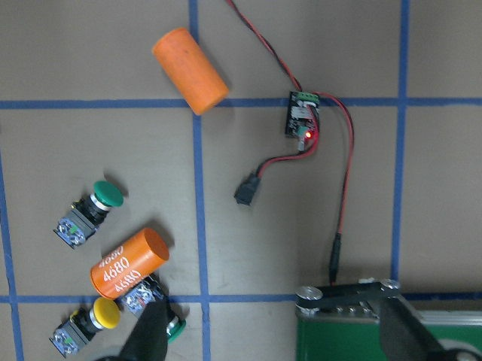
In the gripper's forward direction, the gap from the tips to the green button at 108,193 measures 237 mm.
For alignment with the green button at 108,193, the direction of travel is left.
